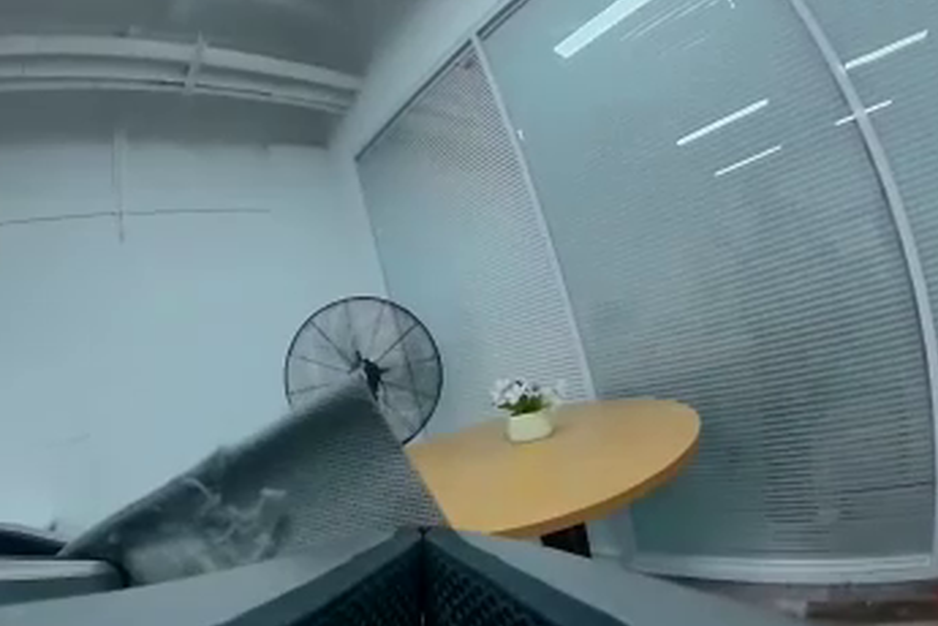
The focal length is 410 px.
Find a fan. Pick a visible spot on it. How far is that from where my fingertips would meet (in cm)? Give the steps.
Where the fingertips would meet: at (397, 520), depth ≈ 10.7 cm
Fan: at (365, 336), depth ≈ 200.7 cm
Ahead = object depth − fingertip depth = 200.7 − 10.7 = 190.0 cm
Right of the fingertips ≈ -27.7 cm
Down from the fingertips ≈ -1.0 cm
Distance = √(ahead² + right² + down²) = √(190.0² + (-27.7)² + (-1.0)²) = 192.0 cm
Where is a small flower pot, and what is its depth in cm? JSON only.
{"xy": [528, 428], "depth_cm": 109.2}
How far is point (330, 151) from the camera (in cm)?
261.7
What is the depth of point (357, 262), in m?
2.50
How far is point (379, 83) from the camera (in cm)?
217.4
